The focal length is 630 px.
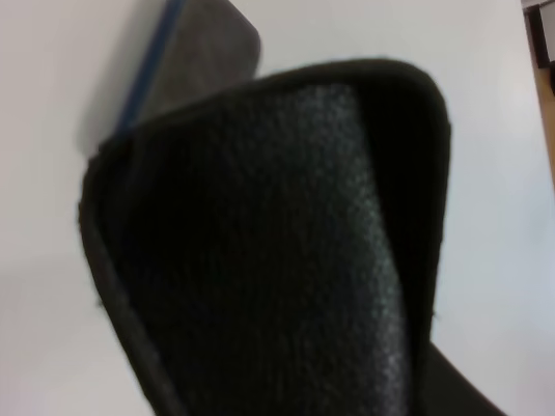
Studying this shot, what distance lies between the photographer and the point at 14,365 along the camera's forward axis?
25.1cm

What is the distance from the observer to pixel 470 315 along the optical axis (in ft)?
1.858

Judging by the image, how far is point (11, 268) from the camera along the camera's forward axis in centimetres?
25.5

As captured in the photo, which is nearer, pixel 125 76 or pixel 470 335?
pixel 125 76

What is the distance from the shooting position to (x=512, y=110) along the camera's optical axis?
2.323ft

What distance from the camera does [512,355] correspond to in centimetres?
63.0

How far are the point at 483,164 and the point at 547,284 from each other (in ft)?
0.655

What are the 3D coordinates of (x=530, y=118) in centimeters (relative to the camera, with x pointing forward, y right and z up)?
(74.9, 30.2, 10.7)

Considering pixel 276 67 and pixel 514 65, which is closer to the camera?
pixel 276 67

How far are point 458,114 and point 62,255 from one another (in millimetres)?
428

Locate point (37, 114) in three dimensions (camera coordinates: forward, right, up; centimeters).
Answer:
(27.1, -10.0, 3.9)

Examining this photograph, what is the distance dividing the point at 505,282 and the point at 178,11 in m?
0.459

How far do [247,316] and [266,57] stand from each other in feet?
1.095

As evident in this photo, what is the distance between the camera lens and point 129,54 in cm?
31.0

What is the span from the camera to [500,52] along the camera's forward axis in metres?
0.695

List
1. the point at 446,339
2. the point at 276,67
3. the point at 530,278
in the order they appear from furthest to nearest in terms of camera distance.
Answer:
1. the point at 530,278
2. the point at 446,339
3. the point at 276,67

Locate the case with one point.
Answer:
(278, 264)

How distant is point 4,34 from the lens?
0.264 m
